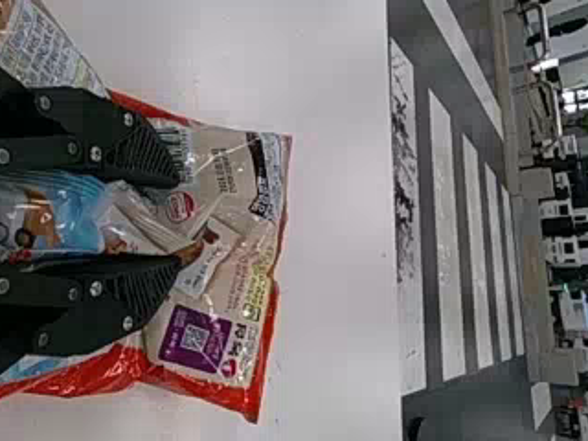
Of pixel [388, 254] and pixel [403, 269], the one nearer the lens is pixel [388, 254].
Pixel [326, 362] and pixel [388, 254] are 17.0 centimeters apart.
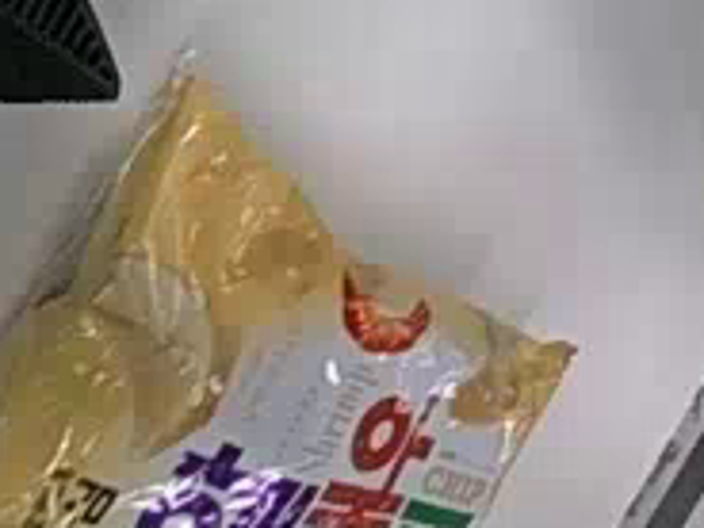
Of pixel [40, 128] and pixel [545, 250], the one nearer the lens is pixel [40, 128].
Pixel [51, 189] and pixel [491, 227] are 21.7 centimeters apart.
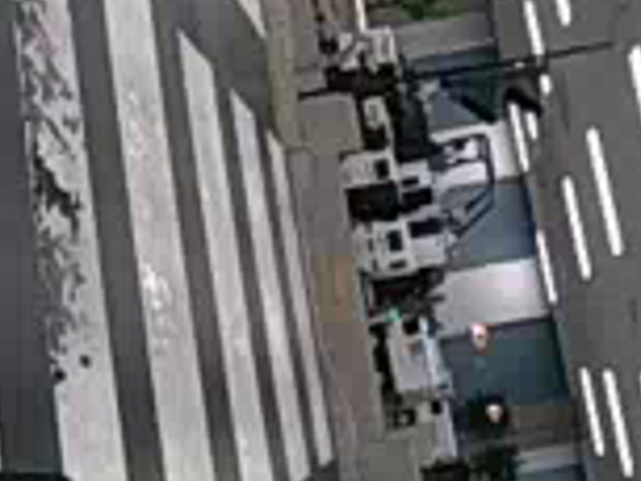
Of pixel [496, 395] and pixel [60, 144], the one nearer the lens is pixel [60, 144].
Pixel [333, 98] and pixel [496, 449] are 742.7 centimeters apart.
